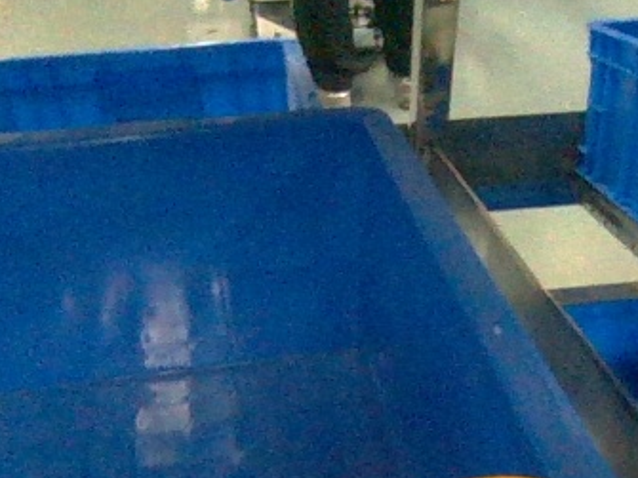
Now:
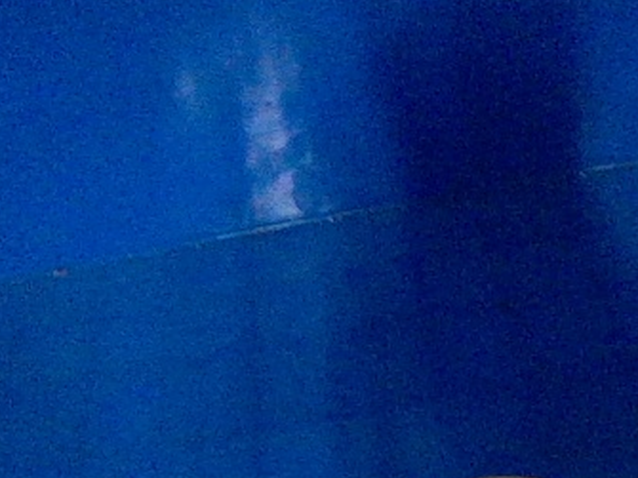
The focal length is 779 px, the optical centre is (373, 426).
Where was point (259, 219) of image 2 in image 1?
[109, 386]
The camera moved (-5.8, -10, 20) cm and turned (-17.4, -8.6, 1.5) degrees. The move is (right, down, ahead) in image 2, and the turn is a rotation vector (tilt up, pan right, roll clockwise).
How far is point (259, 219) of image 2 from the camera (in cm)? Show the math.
In image 1: (109, 386)
Lens distortion: small
Corrected for the turn = (109, 386) rotated by (17.4, 8.6, -1.5) degrees = (219, 149)
Parallax in y = 149 - 219 = -70 px
Pixels from centre = 149 - 426 = -277 px
Depth = (focal length * move down - pixels from centre * move ahead) / parallax = (779 * (-10) - (-277) * 20) / (-70) = (-7790 - (-5540)) / (-70) = -2250 / (-70) = 32.1 cm
